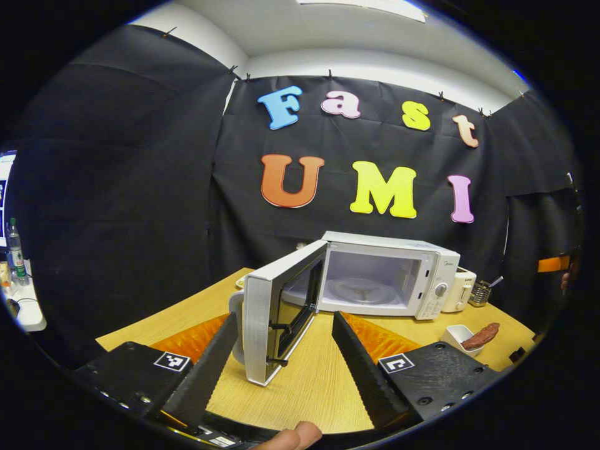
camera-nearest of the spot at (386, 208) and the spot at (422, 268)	The spot at (422, 268).
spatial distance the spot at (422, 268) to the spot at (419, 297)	101 mm.
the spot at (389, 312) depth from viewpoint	483 mm.
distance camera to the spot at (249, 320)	190 mm.
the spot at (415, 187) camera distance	867 mm.
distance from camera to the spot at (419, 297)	454 mm.
